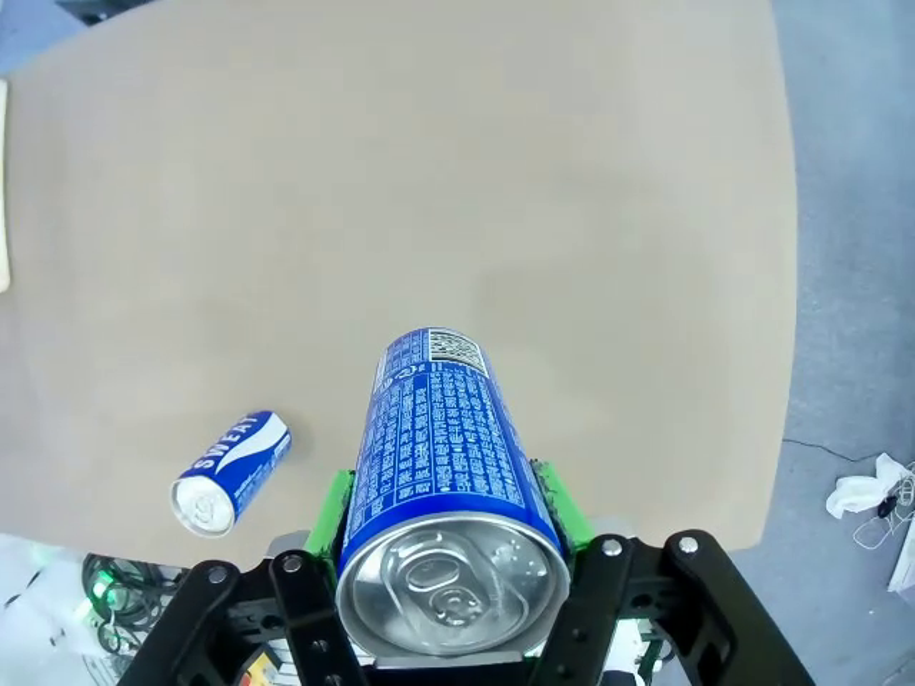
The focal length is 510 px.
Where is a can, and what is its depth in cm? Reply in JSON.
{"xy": [452, 568], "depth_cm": 9.8}
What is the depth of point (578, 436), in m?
0.441
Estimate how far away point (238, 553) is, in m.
0.479
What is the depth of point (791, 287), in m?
0.406
